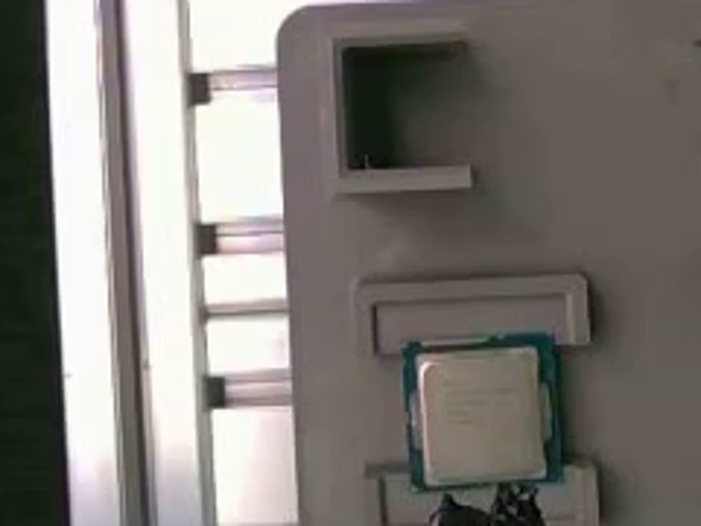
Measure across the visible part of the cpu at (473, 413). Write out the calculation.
Real span ≈ 3.7 cm
Opposite edges: (407, 419), (558, 407)
Span in the image = √((558 − 407)² + (419 − 407)²) = 151 px
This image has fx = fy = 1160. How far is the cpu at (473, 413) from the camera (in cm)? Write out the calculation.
Depth = focal length × real span / span in the image = 1160 × 3.7 / 151 = 28.4 cm
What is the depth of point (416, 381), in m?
0.28
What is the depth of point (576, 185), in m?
0.30
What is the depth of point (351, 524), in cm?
29.4
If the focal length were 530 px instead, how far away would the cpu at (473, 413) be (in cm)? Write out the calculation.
Depth = focal length × real span / span in the image = 530 × 3.7 / 151 = 13.0 cm
